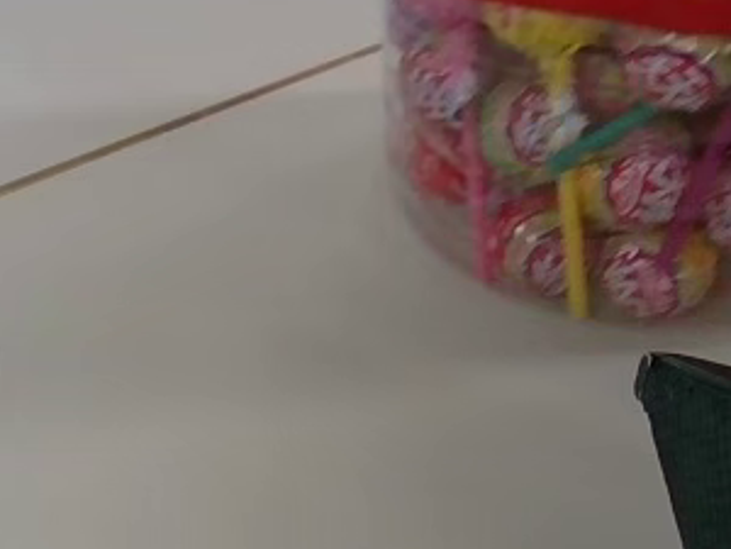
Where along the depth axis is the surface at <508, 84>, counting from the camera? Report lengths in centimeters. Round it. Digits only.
21

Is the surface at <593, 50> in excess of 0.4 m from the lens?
no

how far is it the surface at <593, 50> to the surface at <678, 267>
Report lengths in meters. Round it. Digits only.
0.05

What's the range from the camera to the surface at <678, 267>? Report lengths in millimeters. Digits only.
220

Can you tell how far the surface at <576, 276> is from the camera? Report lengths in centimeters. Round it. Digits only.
23

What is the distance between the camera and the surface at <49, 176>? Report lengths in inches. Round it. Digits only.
11

